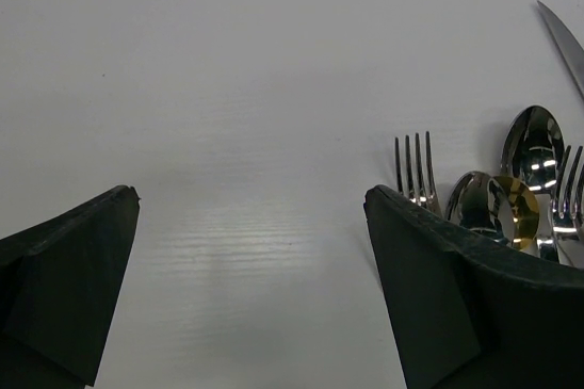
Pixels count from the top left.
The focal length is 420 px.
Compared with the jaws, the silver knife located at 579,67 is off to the right.
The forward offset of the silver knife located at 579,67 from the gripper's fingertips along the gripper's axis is 5 inches.
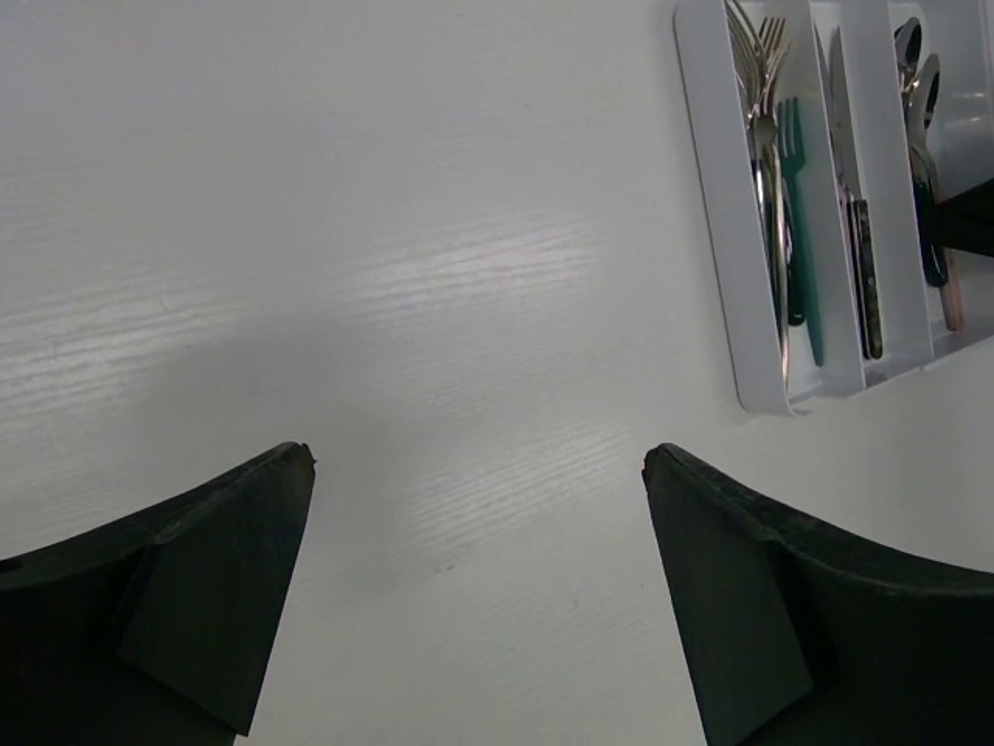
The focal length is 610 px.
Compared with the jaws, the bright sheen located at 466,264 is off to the left.
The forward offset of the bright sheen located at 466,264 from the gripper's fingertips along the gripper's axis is 6 inches.
